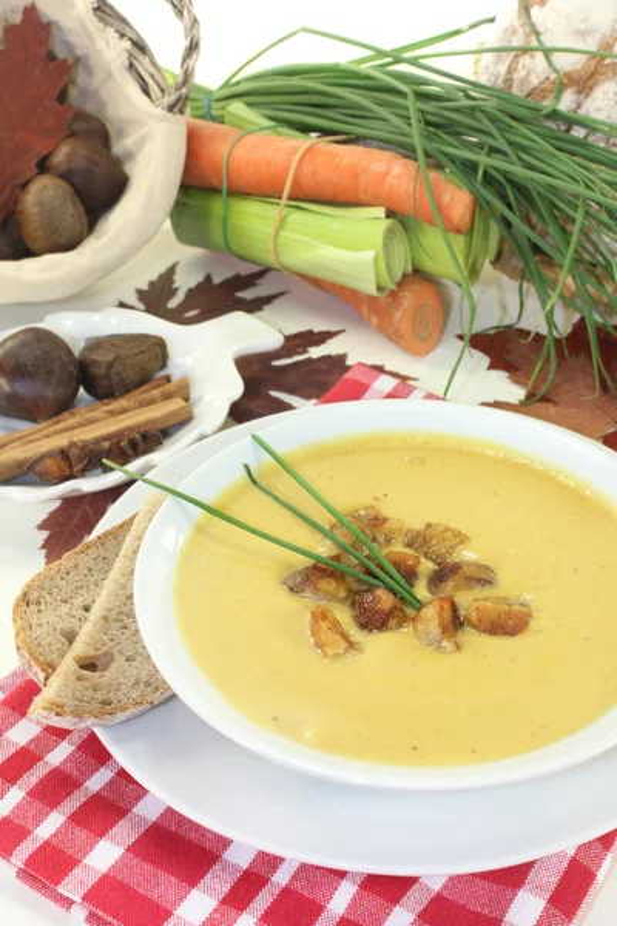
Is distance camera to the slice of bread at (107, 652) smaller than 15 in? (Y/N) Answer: N
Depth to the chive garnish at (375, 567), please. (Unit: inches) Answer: Somewhere near 21.8 in.
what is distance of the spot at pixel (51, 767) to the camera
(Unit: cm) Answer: Around 55.3 cm.
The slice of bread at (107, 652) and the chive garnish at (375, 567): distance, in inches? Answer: About 3.8 in.
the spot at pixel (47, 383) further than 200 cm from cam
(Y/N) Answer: N
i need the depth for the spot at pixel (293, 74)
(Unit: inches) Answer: The spot at pixel (293, 74) sits about 32.5 in away.
